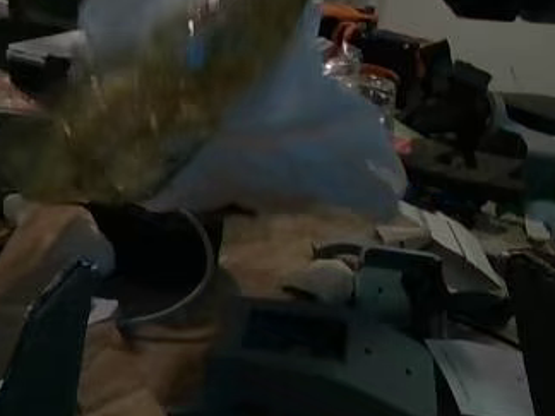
Q1. I want to know how far the surface at (168, 139) is from the surface at (237, 2). No need to be exact.
A1. They're about 5 centimetres apart.

Q2. Which is the more distant of the surface at (120, 187) and the surface at (45, 327)?
A2. The surface at (120, 187), by depth.

Q3. Checking: how far is the lifted bag @ (242, 67) from my camera right now? No need to be exact.
A3. Close to 24 centimetres.

Q4. What distance separates the surface at (454, 238) from the camera? No need to be exact.
A4. Looks like 45 centimetres.

Q5. Say the depth of the surface at (168, 139). No need to be exact.
A5. 24 centimetres from the camera.

Q6. Please report how much more distance separates the camera from the surface at (237, 2) than from the surface at (60, 391). No need to be exact.
A6. 14 centimetres more distance.

